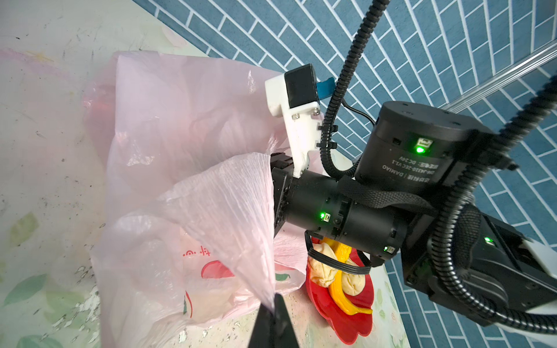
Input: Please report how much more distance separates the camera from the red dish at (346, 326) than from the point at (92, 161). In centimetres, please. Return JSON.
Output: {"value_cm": 13.1}
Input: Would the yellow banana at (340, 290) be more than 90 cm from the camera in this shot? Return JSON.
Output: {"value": false}
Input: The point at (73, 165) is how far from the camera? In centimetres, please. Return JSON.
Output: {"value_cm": 23.7}
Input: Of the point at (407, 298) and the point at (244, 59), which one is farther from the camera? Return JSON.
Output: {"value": "point at (407, 298)"}
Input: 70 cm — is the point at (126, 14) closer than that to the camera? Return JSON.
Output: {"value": true}
